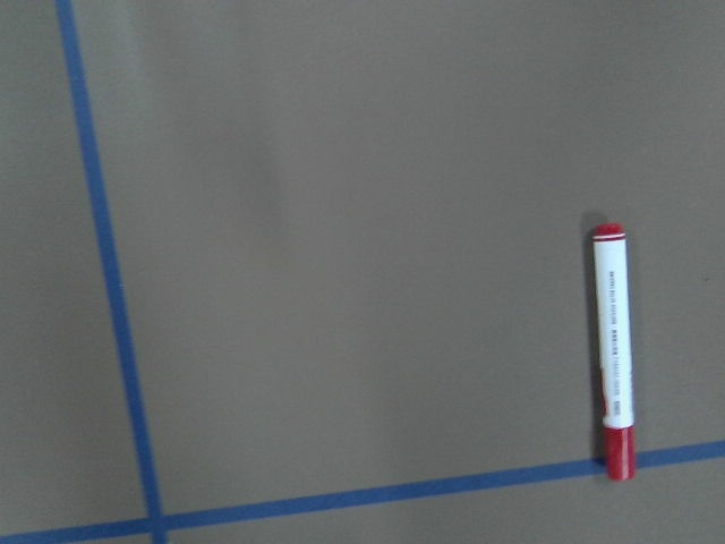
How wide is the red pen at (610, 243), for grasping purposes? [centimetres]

Just about 1.6 centimetres.

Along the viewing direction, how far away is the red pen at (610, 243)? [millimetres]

Close to 297 millimetres.

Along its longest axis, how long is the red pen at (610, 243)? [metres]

Probably 0.153 metres.

